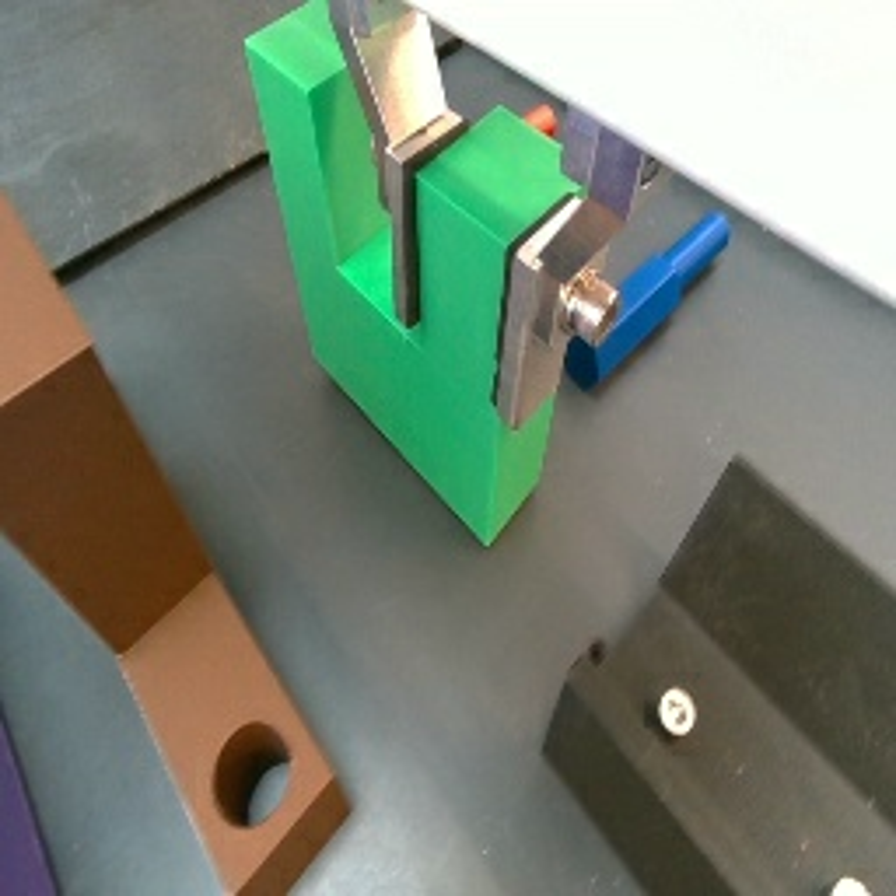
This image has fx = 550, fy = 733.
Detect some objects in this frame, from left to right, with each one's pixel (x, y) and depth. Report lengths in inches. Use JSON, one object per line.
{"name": "brown block with hole", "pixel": [82, 495], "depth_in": 4.7}
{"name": "blue plastic peg", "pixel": [652, 292], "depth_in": 9.0}
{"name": "black metal bracket", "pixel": [740, 736], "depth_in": 6.3}

